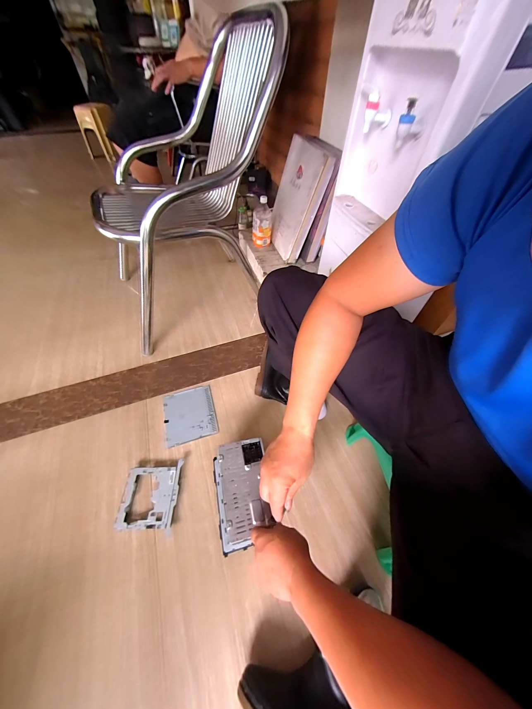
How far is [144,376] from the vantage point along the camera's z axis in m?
0.885

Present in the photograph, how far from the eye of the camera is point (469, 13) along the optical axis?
0.316m

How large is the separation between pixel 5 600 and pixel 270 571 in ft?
2.217

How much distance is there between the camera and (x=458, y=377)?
284mm

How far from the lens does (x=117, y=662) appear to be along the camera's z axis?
1.596ft

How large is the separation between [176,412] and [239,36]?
1.127 metres

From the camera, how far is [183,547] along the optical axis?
1.956 ft

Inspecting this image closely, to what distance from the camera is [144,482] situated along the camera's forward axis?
67.3 centimetres

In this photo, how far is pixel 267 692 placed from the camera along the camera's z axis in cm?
42.2

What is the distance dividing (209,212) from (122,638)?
1.153 m

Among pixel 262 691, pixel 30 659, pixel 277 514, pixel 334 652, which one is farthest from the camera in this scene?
pixel 30 659

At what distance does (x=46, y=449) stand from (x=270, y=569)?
769 mm

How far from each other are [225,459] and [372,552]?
1.379ft

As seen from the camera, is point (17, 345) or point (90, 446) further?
point (17, 345)

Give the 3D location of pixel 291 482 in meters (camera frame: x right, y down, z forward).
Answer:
(0.037, 0.184, 0.347)

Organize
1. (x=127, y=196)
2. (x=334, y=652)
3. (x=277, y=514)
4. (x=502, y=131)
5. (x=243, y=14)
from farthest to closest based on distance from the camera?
(x=127, y=196), (x=243, y=14), (x=277, y=514), (x=334, y=652), (x=502, y=131)

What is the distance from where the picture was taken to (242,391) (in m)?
0.849

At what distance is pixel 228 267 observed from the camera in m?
1.318

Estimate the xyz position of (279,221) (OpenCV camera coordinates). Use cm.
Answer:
(6.6, -65.3, 118.4)

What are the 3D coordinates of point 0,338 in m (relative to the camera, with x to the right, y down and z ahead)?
(-1.266, -0.076, 1.148)

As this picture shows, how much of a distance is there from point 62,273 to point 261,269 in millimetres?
915

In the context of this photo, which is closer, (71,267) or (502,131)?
(502,131)

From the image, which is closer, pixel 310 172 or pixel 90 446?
pixel 90 446
